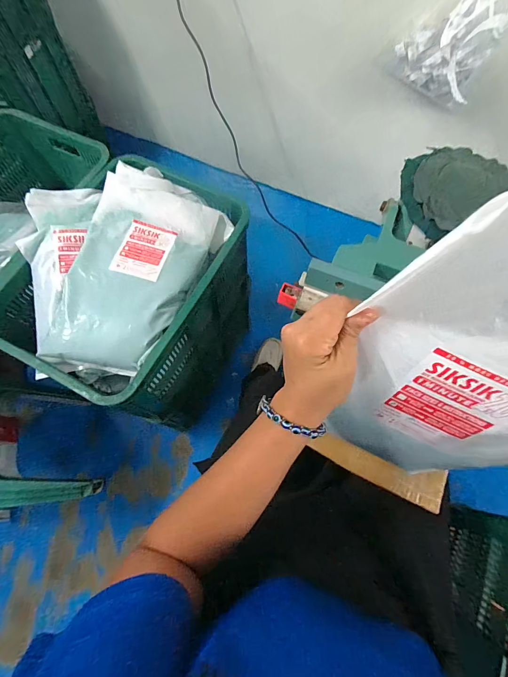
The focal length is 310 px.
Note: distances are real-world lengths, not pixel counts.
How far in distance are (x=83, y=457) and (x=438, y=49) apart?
1.367m

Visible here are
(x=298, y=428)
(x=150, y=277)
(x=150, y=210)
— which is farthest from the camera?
(x=150, y=210)

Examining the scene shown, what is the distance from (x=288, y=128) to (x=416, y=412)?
1157mm

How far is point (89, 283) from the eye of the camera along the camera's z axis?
0.585 meters

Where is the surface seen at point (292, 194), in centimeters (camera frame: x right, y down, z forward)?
(16.2, -60.7, 132.7)

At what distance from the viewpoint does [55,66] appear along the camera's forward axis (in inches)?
42.03

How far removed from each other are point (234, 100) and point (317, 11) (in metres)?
0.337

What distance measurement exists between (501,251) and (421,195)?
0.353m

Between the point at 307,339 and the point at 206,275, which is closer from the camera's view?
the point at 307,339

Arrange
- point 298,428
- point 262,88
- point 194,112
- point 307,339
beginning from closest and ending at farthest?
point 307,339, point 298,428, point 262,88, point 194,112

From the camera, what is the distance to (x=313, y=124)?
108.2 cm

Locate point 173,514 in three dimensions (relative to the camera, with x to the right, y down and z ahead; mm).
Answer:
(-73, 159, 284)

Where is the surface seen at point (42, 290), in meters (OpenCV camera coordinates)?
(-0.422, -0.095, 0.627)

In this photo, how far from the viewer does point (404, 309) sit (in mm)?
228

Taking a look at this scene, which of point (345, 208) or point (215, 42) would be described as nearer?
point (215, 42)

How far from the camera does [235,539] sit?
28.8cm

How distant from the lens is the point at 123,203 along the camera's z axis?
0.653 metres

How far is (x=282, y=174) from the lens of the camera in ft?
4.201

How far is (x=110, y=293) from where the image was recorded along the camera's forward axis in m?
0.582

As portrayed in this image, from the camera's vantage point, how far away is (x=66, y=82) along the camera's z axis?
3.682ft

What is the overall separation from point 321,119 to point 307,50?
0.641ft

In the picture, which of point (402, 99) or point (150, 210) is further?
point (402, 99)

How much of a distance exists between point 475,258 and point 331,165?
3.896ft
